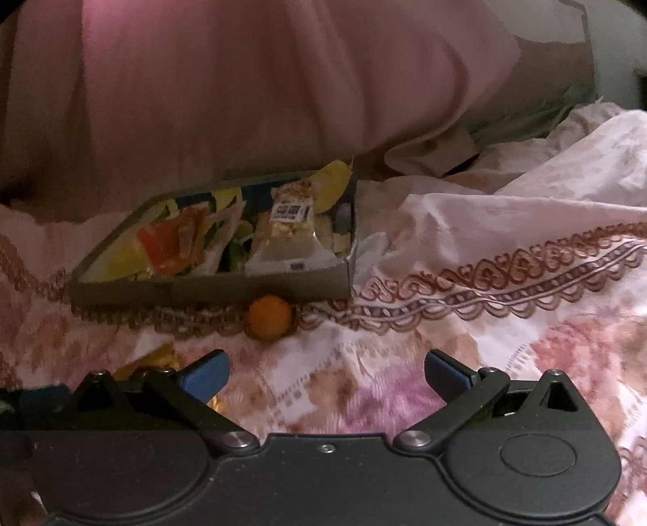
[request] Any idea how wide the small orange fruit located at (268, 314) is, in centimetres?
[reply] 3.4 cm
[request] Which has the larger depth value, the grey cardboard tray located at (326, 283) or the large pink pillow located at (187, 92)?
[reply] the large pink pillow
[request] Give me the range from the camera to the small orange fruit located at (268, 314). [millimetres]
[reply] 213 mm
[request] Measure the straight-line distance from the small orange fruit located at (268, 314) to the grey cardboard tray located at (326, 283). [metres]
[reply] 0.048 m
